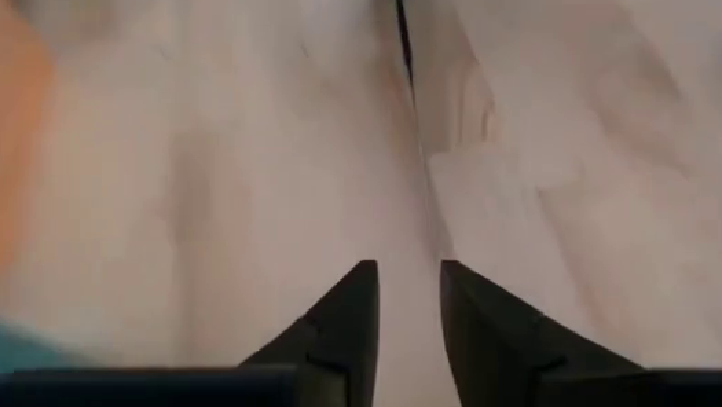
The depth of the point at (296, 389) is 1.5 in.
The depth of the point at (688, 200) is 8.0 in.
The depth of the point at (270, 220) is 9.0 in.
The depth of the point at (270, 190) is 9.4 in.
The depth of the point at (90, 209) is 9.8 in.
